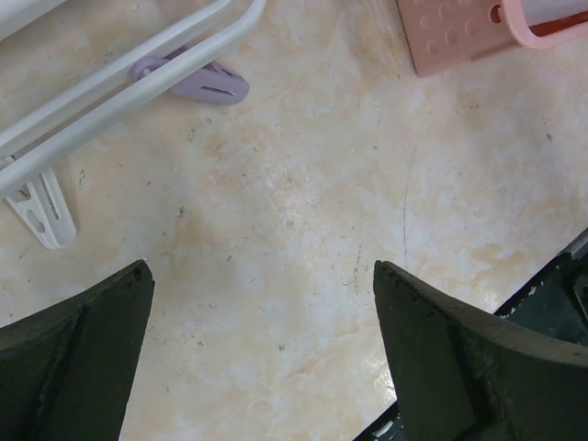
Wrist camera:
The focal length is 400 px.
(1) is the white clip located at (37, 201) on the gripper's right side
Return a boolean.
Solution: false
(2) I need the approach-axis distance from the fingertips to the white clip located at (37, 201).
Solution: 4.5 cm
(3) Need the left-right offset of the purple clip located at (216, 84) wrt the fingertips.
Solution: 2.4 cm left
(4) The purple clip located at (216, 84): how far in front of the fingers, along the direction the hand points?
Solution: 10.6 cm
